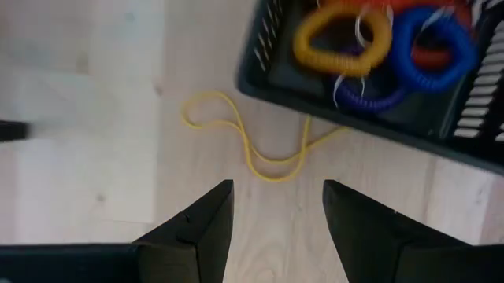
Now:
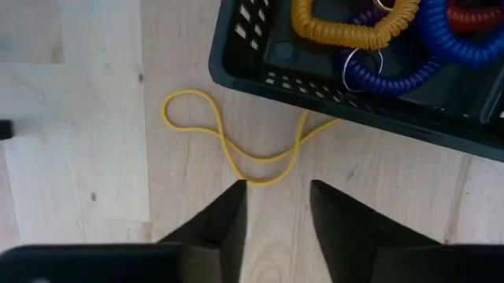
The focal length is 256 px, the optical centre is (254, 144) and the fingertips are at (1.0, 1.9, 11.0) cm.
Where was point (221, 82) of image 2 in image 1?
[243, 89]
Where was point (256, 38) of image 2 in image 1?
[264, 61]
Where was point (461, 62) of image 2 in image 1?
[422, 89]
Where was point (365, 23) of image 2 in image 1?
[351, 54]
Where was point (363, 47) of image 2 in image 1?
[349, 74]
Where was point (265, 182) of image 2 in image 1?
[276, 180]
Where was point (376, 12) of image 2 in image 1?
[359, 48]
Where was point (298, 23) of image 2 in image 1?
[299, 53]
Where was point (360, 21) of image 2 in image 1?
[347, 53]
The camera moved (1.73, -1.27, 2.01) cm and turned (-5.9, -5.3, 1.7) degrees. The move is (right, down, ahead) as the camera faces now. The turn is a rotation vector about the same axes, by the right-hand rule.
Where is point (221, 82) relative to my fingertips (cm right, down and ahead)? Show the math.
In image 1: (243, 89)
Lens distortion: small
With the camera's turn undone = (243, 89) rotated by (5.9, 5.3, -1.7) degrees = (265, 61)
Disparity in x = 265 - 221 = 44 px
Pixels from centre = 265 - 254 = 11 px
Depth = (focal length * move right - pixels from centre * move ahead) / disparity = (256 * 1.73 - 11 * 2.01) / 44 = (442.88 - 22.11) / 44 = 420.77 / 44 = 9.6 cm
Right of the camera = (x - centre x) * depth / focal length = (221 - 254) * 9.6 / 256 = -1.2 cm
Down from the camera = (y - centre y) * depth / focal length = (82 - 144) * 9.6 / 256 = -2.3 cm
From the fingertips = (right, down, depth) - fingertips = (-1.2, -2.3, 9.6) - (1.0, 1.9, 11.0) = (-2.2, -4.2, -1.4) cm
Would closing now pinch that exact spot? no
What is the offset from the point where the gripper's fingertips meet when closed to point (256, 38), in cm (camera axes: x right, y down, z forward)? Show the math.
In image 1: (264, 61)
Lens distortion: small
With the camera's turn undone = (264, 61) rotated by (5.9, 5.3, -1.7) degrees = (286, 29)
Disparity in x = 286 - 256 = 30 px
Pixels from centre = 286 - 254 = 32 px
Depth = (focal length * move right - pixels from centre * move ahead) / disparity = (256 * 1.73 - 32 * 2.01) / 30 = (442.88 - 64.32) / 30 = 378.56 / 30 = 12.6 cm
Right of the camera = (x - centre x) * depth / focal length = (256 - 254) * 12.6 / 256 = 0.1 cm
Down from the camera = (y - centre y) * depth / focal length = (38 - 144) * 12.6 / 256 = -5.2 cm
From the fingertips = (right, down, depth) - fingertips = (0.1, -5.2, 12.6) - (1.0, 1.9, 11.0) = (-0.9, -7.1, 1.6) cm
Would closing now pinch that exact spot? no
